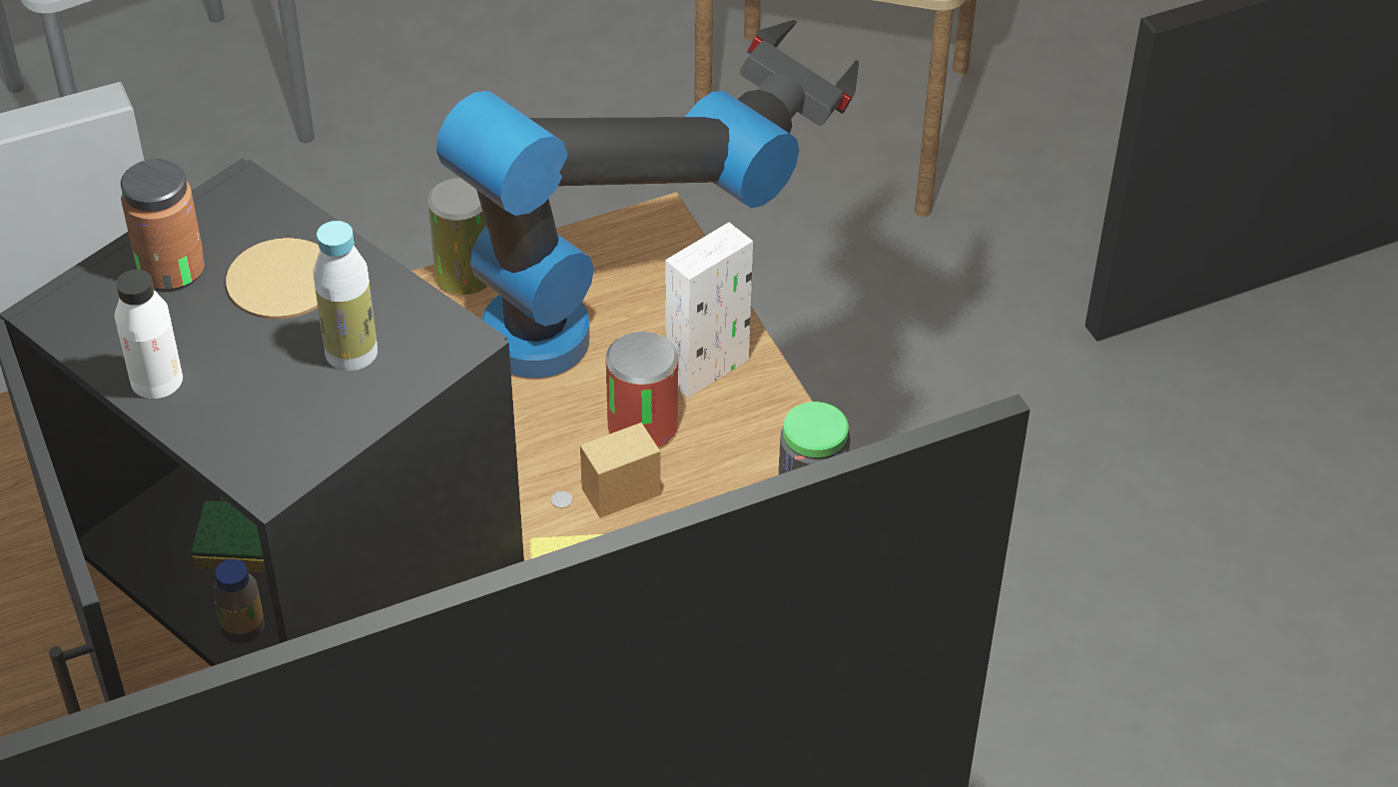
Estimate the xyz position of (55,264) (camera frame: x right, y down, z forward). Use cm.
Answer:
(-101.6, -20.4, 380.2)

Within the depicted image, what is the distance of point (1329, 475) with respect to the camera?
143.13 inches

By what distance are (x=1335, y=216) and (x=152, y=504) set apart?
2.151 metres

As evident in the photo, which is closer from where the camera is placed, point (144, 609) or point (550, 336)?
point (144, 609)

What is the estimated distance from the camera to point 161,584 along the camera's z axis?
2373 mm

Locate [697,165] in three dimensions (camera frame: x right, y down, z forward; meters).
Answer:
(-0.002, -0.235, 2.477)

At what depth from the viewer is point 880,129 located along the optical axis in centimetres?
416.3

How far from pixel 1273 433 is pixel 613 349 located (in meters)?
1.570

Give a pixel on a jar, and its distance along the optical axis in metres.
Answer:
(162, 223), 2.136 metres

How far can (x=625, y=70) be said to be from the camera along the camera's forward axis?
13.987 ft

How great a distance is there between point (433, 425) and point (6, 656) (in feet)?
1.722

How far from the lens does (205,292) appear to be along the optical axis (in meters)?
2.200

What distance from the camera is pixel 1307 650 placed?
341.3cm

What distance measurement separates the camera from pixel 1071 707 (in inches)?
131.61

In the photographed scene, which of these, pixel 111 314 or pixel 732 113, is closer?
pixel 111 314

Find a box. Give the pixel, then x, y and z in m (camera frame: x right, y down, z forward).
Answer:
(620, 469), at (-0.079, 0.077, 2.412)

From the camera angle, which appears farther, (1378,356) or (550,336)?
(1378,356)

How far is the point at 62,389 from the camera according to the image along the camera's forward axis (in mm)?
2277

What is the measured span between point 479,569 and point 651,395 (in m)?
0.262
